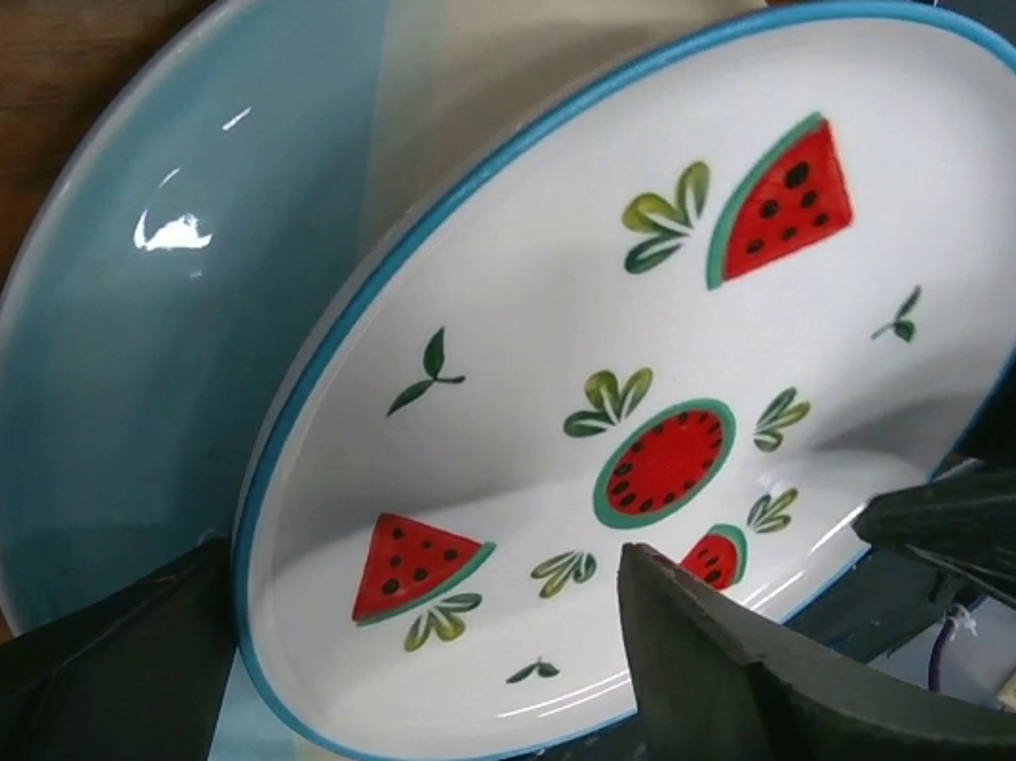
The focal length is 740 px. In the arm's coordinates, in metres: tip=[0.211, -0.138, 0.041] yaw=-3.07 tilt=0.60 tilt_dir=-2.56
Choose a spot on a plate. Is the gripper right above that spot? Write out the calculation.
Plate: at (716, 311)
Going straight down, the gripper lands at: (419, 540)
Gap right in the picture ≈ 0.061 m
Gap up in the picture ≈ 0.043 m
Picture right, in the arm's axes = (cos(yaw), sin(yaw)) = (cos(-3.07), sin(-3.07)) = (-0.997, -0.072)
Picture up, in the arm's axes = (-sin(yaw), cos(yaw)) = (0.072, -0.997)
Move = gap right × picture right + gap up × picture up = 0.061 × (-0.997, -0.072) + 0.043 × (0.072, -0.997) = (-0.058, -0.047) m
New position = tip + move = (0.211, -0.138) + (-0.058, -0.047) = (0.153, -0.185) m
Length of the move = √((-0.058)² + (-0.047)²) = 0.075 m
Lined up (within 0.02 m)? 0.075 ≥ 0.02, so no
